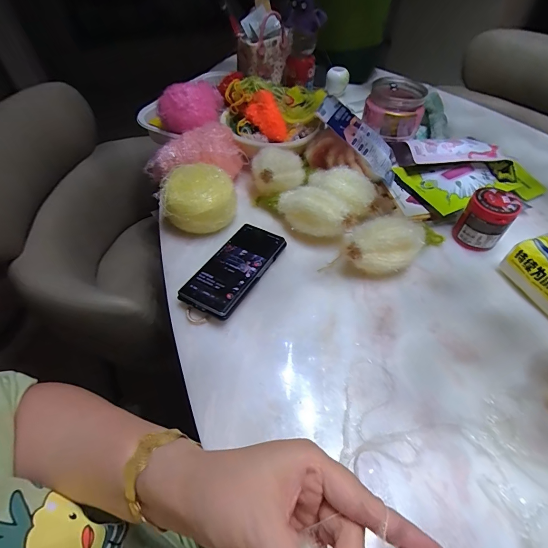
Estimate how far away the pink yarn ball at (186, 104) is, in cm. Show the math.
Edges: (157, 105), (224, 105)
Actual size parallel to the image plane ~ 12.9 cm
Apparent size = 224 - 157 = 67 px
Focal length ~ 330 px
Depth = focal length * actual size / apparent size = 330 * 12.9 / 67 = 63.5 cm
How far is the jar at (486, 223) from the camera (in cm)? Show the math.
Edges: (505, 191), (466, 248)
Actual size parallel to the image plane ~ 10.3 cm
Apparent size = sqrt((505 - 466)**2 + (248 - 191)**2) = 69 px
Depth = focal length * actual size / apparent size = 330 * 10.3 / 69 = 49.3 cm
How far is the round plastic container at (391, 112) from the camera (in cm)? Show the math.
Edges: (363, 109), (424, 109)
Actual size parallel to the image plane ~ 11.7 cm
Apparent size = 424 - 363 = 61 px
Depth = focal length * actual size / apparent size = 330 * 11.7 / 61 = 63.3 cm
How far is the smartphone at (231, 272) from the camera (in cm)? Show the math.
Edges: (264, 229), (198, 310)
Actual size parallel to the image plane ~ 14.5 cm
Apparent size = sqrt((264 - 198)**2 + (310 - 229)**2) = 104 px
Depth = focal length * actual size / apparent size = 330 * 14.5 / 104 = 46.0 cm
